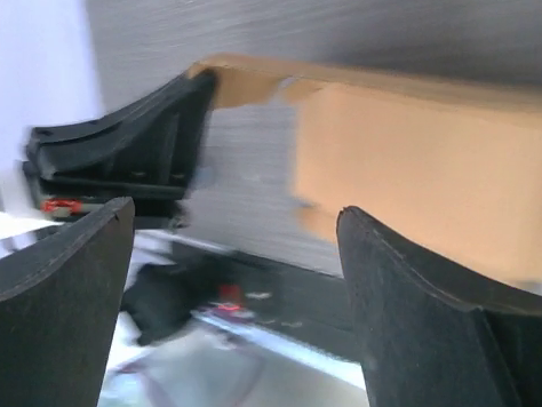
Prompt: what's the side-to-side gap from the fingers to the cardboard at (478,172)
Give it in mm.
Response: It's 195 mm to the right.

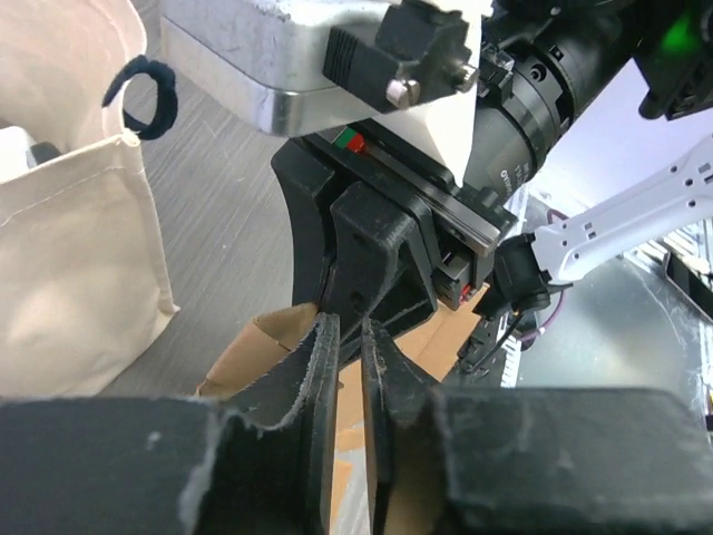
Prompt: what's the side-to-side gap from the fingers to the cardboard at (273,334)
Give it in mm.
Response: It's 25 mm to the left.

